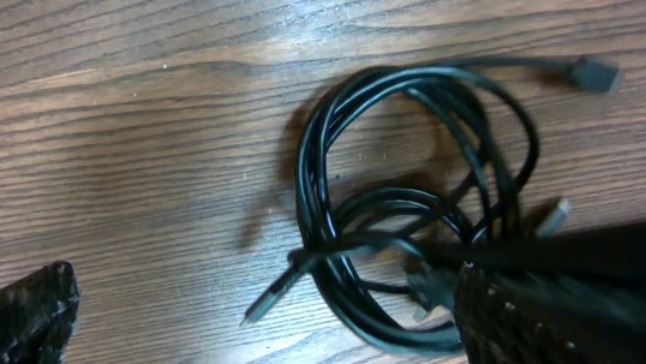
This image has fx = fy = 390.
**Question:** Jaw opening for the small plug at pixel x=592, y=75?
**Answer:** 1.5 cm

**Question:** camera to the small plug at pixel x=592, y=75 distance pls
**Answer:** 20.0 cm

